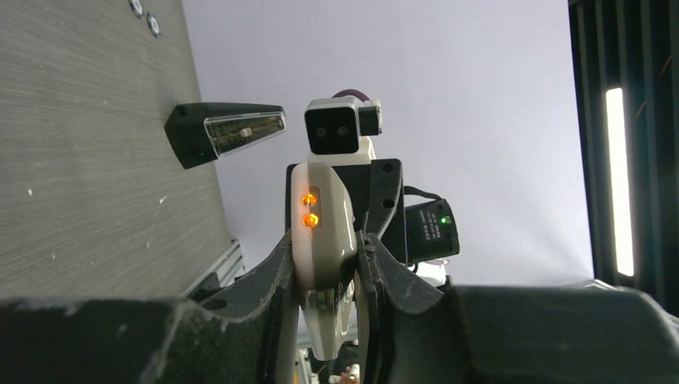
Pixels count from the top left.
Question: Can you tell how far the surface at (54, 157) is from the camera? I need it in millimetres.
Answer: I'd estimate 339 mm.

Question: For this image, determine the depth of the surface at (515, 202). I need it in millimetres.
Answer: 903 mm or so.

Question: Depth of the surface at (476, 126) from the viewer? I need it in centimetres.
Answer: About 87.2 cm from the camera.

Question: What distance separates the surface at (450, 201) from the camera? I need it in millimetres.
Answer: It's roughly 894 mm from the lens.

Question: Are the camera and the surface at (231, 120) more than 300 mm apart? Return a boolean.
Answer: True

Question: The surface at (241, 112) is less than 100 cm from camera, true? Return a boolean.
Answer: True

